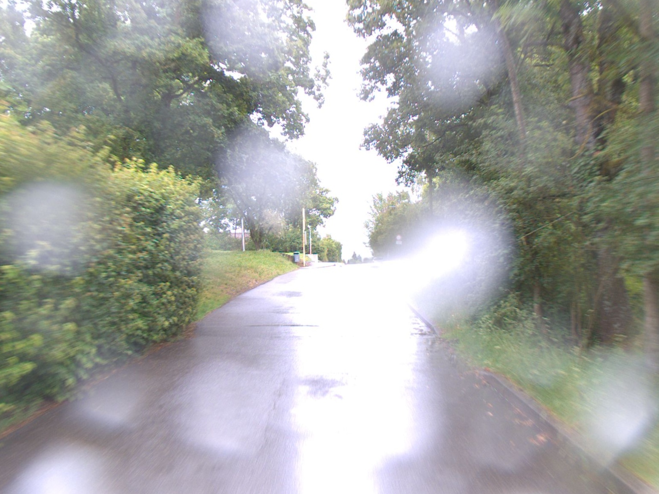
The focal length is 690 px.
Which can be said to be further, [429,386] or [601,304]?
[601,304]

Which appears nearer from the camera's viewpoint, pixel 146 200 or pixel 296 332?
pixel 146 200

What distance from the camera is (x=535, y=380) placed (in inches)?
275

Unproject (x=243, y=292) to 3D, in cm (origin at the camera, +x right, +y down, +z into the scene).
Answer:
(-270, 135, 2158)

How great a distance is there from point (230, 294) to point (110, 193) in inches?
486

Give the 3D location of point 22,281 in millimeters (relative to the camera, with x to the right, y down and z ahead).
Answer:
(-2468, 268, 5555)

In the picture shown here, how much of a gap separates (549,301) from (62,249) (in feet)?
23.3

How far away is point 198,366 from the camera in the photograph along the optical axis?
8.72 m

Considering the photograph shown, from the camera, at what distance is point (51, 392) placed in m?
6.65

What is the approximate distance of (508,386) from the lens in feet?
23.9

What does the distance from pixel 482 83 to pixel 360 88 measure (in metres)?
3.20

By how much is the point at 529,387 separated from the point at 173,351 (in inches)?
216

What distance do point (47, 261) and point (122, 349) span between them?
6.08ft

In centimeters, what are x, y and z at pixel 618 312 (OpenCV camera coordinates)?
(395, 85, 936)

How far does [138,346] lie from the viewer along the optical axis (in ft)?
29.5

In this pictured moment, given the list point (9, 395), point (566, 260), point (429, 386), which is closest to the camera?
point (9, 395)

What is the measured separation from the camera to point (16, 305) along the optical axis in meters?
5.54

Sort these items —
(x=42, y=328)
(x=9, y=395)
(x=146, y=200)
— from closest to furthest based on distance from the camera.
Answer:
(x=9, y=395), (x=42, y=328), (x=146, y=200)

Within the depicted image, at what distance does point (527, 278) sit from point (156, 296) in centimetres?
547

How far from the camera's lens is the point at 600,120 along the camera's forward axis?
29.2ft

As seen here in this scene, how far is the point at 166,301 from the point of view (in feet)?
34.5

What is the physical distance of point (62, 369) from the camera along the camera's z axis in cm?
656
